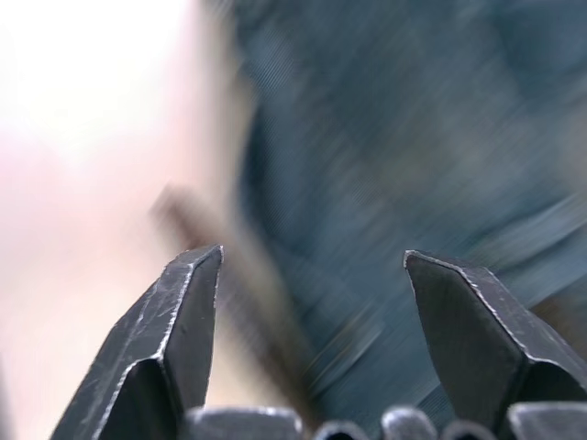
- How far apart are pixel (308, 242) and pixel (390, 20) in real space, point to point? In mm, please.
- Approx. 109 mm.
- How far from the camera would you say pixel (213, 285) is? In mm, please.
- Approx. 92 mm.
- Report the depth value at pixel (308, 242). In mm, please.
- Approx. 163 mm.
- Could you estimate how far pixel (317, 152) is from the camera? In mm, please.
- Approx. 168 mm.
- the depth at pixel (390, 20)? In mm, please.
- Approx. 164 mm.
